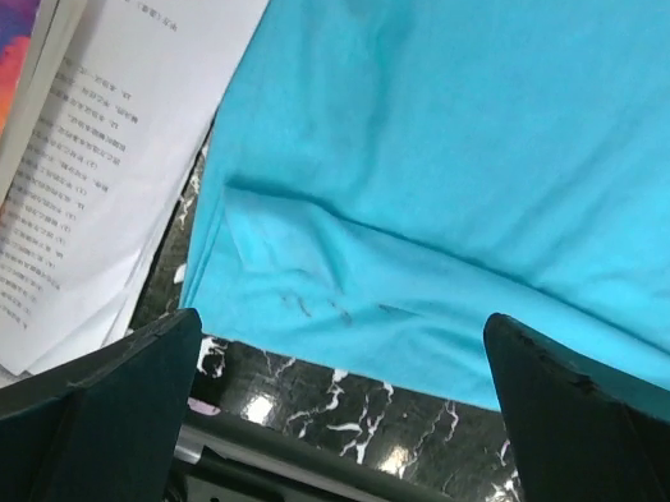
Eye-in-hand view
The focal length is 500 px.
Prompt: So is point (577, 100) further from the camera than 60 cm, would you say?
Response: no

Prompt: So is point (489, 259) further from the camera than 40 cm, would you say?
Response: no

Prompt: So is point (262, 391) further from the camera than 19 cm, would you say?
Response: yes

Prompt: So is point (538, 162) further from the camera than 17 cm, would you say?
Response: yes

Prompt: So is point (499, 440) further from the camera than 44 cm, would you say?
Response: no

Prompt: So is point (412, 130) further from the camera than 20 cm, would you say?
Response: yes

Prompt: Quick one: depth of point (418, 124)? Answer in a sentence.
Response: The picture puts point (418, 124) at a depth of 25.5 cm.

